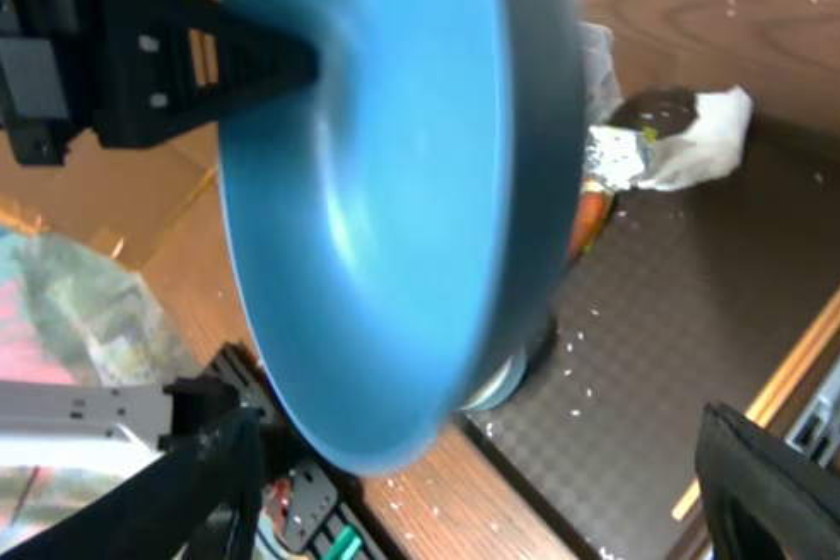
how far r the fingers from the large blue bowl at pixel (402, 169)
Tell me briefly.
The large blue bowl sits 14.2cm from the gripper's fingertips.
